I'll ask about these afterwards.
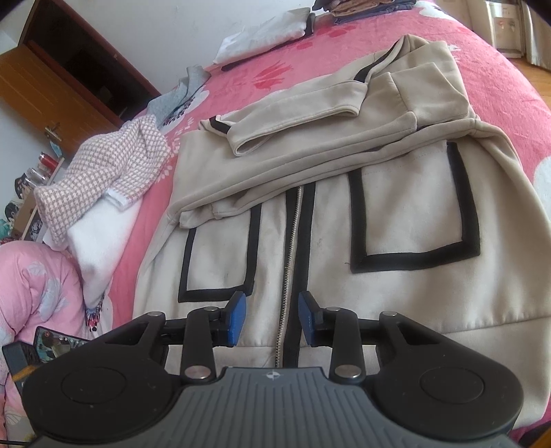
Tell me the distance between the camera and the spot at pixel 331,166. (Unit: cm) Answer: 25.6 cm.
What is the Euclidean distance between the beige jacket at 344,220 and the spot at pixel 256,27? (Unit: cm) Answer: 73.5 cm.
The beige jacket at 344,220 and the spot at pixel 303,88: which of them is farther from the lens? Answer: The spot at pixel 303,88.
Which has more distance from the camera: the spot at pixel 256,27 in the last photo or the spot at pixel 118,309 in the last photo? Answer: The spot at pixel 256,27 in the last photo.
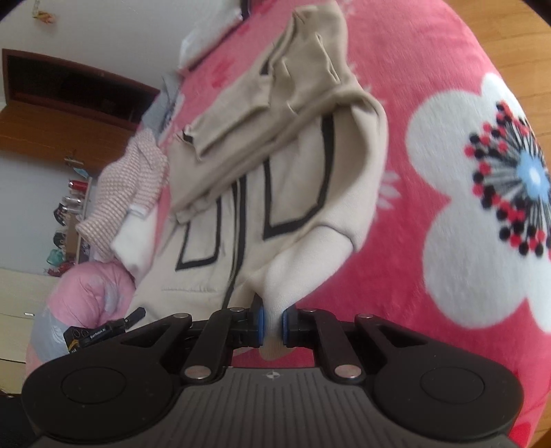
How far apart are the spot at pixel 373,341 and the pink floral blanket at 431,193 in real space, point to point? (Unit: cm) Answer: 16.2 cm.
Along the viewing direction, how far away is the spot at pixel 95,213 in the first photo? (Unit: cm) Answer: 41.7 cm.
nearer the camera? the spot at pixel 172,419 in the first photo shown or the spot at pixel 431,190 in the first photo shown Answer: The spot at pixel 172,419 in the first photo shown.
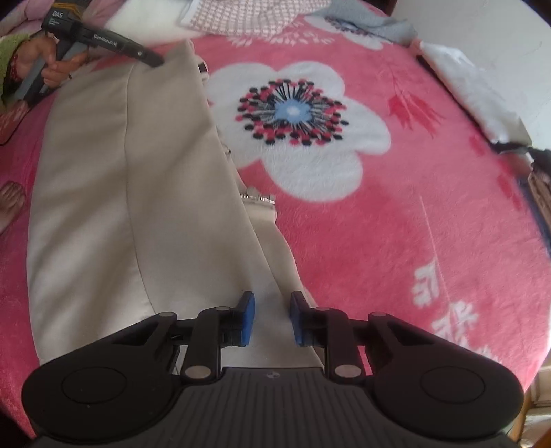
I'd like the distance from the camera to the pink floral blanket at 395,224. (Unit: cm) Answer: 23.1 cm.
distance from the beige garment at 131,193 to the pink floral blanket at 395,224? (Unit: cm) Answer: 24.1 cm.
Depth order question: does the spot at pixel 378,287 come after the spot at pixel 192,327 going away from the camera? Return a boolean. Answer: True
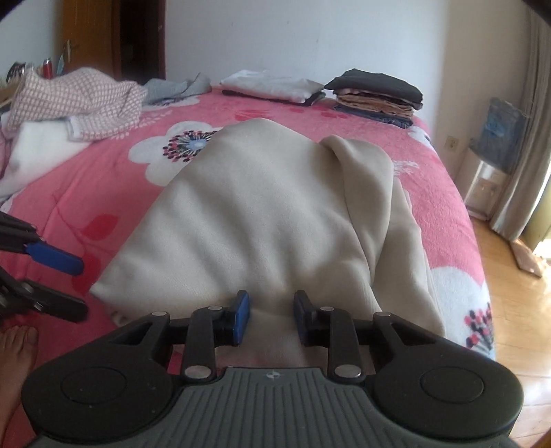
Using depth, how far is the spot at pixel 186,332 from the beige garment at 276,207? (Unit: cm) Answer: 11.0 cm.
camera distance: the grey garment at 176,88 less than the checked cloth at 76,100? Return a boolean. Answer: False
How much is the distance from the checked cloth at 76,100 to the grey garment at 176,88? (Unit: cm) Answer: 40.4 cm.
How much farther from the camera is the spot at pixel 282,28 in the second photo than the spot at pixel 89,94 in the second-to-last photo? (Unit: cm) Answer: 13.5 cm.
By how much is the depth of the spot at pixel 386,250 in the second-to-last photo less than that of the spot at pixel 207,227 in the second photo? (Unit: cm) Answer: 22.3 cm.
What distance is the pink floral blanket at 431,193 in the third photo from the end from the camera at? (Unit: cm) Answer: 18.0 cm.
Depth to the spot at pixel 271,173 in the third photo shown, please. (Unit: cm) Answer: 24.0 cm.
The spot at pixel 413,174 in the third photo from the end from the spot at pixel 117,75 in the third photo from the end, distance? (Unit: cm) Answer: 233.8 cm.
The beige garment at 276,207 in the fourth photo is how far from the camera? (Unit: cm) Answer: 17.2 cm.
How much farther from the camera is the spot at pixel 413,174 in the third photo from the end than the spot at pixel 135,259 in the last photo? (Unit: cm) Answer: 4.7 cm.
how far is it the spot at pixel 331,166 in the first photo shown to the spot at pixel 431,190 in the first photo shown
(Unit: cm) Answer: 10.6 cm.
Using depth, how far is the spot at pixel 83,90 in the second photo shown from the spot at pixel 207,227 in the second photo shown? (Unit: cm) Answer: 259.0 cm.
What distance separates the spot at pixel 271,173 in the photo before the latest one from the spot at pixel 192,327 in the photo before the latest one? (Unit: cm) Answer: 18.3 cm.
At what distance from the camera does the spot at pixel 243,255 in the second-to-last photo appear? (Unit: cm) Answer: 15.4 cm.
